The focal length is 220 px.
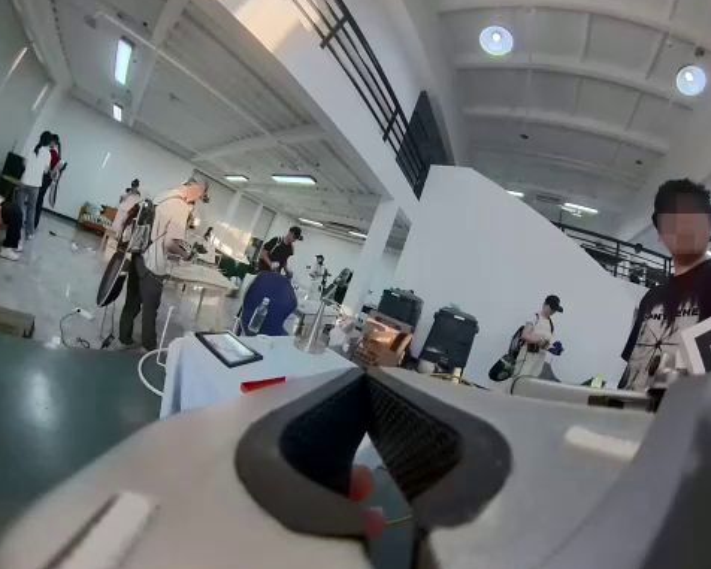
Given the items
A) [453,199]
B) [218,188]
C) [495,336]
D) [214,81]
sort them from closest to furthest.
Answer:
[214,81]
[495,336]
[453,199]
[218,188]

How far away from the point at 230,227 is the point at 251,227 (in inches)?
19.92

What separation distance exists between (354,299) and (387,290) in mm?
485

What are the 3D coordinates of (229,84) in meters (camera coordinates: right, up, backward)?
(-1.478, 2.235, -1.788)

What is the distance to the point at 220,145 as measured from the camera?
363.0cm

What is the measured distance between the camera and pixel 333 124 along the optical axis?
5.947ft

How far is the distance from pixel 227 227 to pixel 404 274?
4213 mm

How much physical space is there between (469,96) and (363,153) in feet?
12.446

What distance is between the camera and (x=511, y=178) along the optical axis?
5.525 meters

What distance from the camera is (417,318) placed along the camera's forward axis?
125.29 inches

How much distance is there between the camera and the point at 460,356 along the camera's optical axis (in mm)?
2590

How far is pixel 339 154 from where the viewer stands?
9.217 feet

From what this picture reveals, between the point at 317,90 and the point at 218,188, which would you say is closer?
the point at 317,90

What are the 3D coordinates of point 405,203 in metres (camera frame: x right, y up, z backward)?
(0.817, 1.305, -3.456)

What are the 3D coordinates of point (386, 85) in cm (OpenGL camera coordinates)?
(39.6, 259.0, -227.5)

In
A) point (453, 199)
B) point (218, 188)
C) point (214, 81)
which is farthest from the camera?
point (218, 188)

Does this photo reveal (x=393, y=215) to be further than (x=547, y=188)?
No

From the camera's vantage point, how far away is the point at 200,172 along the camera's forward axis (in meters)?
4.336

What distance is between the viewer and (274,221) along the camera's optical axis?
5.259m

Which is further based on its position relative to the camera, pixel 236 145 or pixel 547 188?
pixel 547 188

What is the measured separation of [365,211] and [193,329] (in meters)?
3.867

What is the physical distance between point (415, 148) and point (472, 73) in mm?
2198

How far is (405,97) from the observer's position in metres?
2.846
